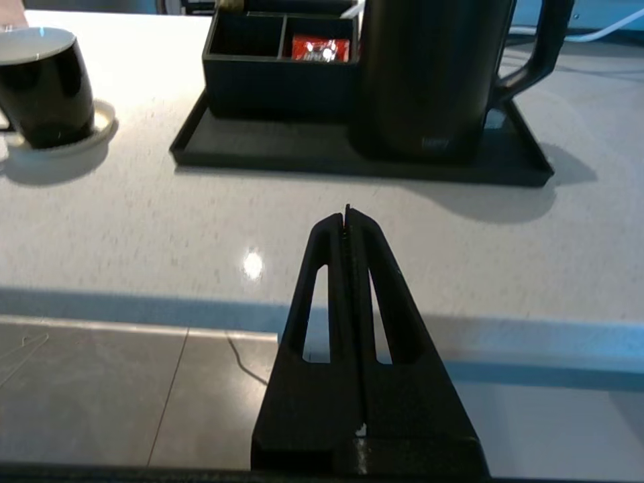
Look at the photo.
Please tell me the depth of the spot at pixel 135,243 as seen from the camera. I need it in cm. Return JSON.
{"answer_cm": 33}

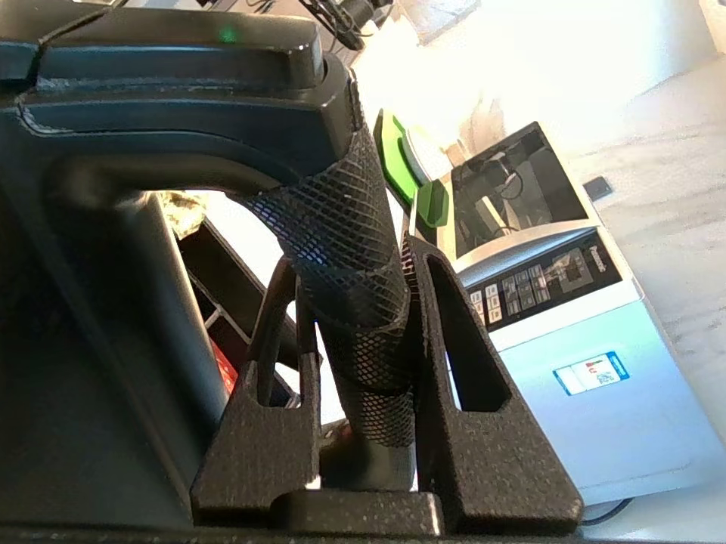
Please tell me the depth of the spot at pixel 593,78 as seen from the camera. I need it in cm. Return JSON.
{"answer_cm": 135}

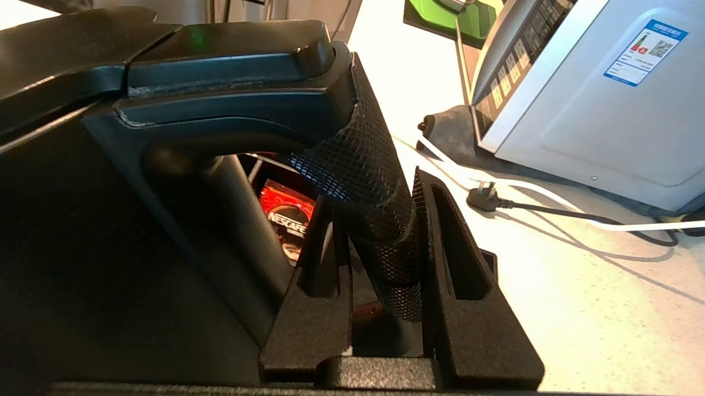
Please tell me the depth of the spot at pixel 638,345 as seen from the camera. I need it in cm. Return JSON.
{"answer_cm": 41}

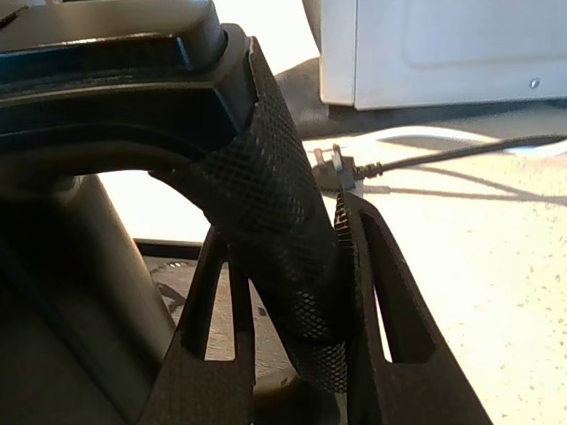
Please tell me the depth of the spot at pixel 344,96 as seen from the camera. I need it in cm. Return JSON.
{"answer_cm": 45}

